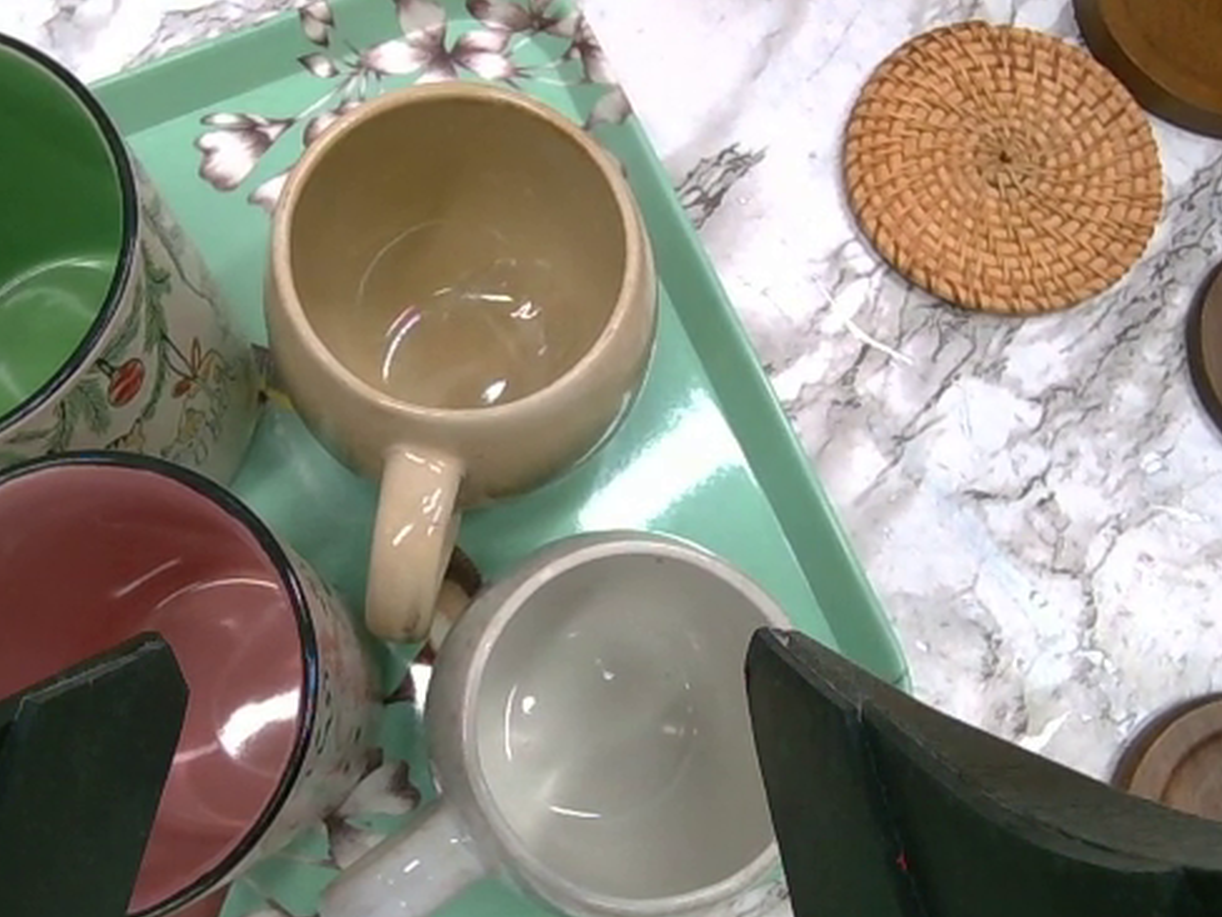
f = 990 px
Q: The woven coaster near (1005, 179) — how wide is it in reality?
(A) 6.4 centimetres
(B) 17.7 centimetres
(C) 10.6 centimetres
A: (C)
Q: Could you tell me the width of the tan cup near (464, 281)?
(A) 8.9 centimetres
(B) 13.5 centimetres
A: (A)
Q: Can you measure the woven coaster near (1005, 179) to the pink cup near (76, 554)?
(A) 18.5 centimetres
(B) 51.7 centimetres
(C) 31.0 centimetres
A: (C)
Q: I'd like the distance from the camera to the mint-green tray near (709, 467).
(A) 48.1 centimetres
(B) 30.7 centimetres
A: (B)
